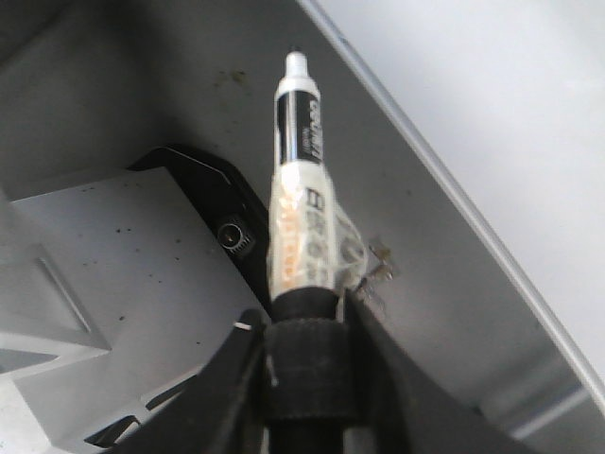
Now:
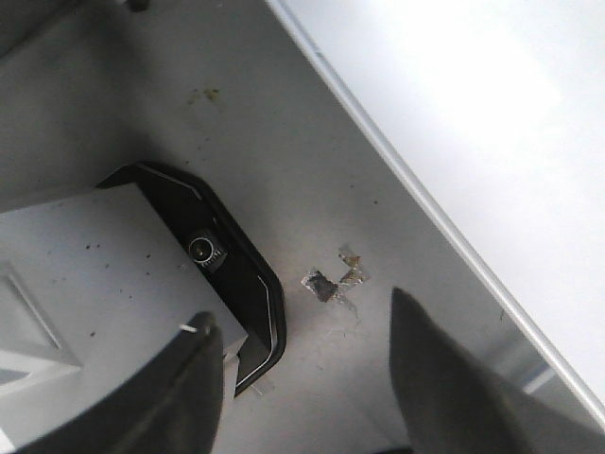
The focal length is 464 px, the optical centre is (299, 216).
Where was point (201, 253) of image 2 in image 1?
[230, 240]
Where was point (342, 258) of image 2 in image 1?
[372, 251]
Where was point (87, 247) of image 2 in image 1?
[117, 231]
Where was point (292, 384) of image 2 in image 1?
hidden
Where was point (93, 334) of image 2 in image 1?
[122, 318]
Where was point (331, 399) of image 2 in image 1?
hidden
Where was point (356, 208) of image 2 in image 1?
[388, 197]
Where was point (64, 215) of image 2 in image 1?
[96, 198]
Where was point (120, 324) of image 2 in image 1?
[149, 309]
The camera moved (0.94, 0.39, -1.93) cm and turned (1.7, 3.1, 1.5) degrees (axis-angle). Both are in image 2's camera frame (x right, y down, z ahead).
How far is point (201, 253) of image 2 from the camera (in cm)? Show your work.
Match in image 1: (230, 240)
Lens distortion: small
Without the rotation = (230, 240) rotated by (-1.7, -3.1, -1.5) degrees = (205, 256)
Disparity in x = 205 - 201 = 4 px, too small to triangulate
Estimated depth ≈ 89.9 cm
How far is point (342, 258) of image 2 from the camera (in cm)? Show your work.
Match in image 1: (372, 251)
Lens distortion: small
Without the rotation = (372, 251) rotated by (-1.7, -3.1, -1.5) degrees = (348, 263)
Disparity in x = 348 - 342 = 6 px, too small to triangulate
Estimated depth ≈ 104.7 cm
